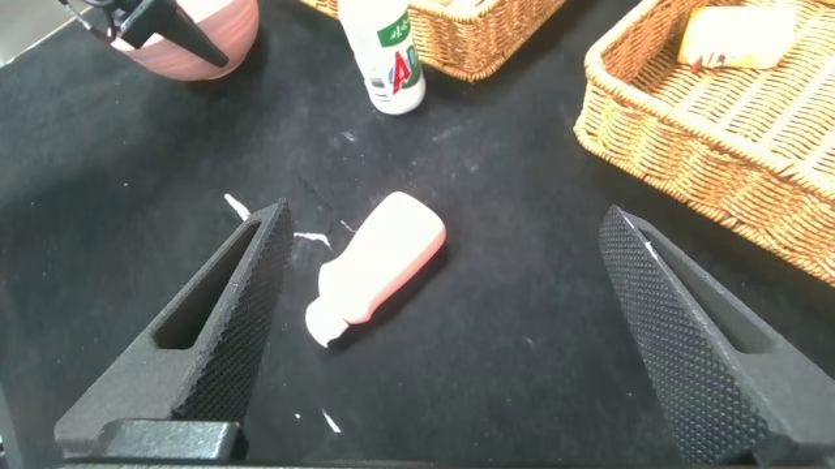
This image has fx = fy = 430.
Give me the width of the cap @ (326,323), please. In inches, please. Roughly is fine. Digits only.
1
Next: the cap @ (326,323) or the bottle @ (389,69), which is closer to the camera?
cap
